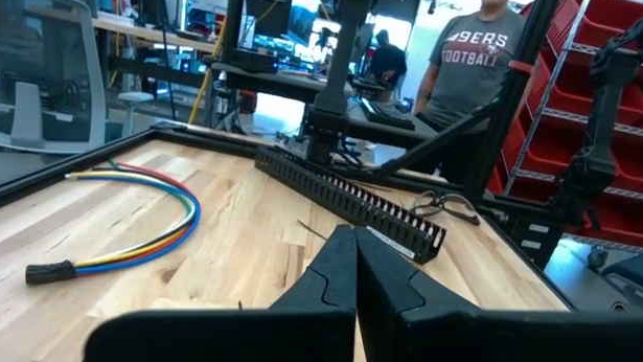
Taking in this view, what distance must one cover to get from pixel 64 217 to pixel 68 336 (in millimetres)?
202

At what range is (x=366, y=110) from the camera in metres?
1.207

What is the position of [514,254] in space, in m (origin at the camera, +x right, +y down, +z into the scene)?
(0.341, 0.130, 0.588)

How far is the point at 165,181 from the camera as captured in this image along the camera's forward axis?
56.1 cm

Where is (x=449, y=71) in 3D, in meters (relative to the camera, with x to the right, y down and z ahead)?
(0.553, -0.473, 1.466)

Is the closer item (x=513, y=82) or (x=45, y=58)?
(x=513, y=82)

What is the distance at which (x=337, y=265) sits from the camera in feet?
0.253

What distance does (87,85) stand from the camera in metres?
1.515

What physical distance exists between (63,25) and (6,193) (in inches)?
54.40

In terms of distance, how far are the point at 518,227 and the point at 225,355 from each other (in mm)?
909

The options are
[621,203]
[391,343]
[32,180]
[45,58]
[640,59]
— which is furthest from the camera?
[621,203]

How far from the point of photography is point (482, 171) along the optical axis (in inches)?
30.02

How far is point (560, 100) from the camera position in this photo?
1865 millimetres

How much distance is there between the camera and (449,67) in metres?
1.464

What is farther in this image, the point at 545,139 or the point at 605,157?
the point at 545,139

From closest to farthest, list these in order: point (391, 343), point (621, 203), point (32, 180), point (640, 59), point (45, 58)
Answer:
point (391, 343) → point (32, 180) → point (640, 59) → point (45, 58) → point (621, 203)

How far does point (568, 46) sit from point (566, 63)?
98mm

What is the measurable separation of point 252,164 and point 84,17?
4.275 feet

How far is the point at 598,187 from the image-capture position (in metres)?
0.757

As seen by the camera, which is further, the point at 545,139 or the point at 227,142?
the point at 545,139

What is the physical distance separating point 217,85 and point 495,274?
0.985m

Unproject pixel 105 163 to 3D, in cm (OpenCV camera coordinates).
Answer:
(-37.1, -2.9, 58.1)

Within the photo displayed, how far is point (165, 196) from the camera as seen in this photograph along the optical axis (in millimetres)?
521
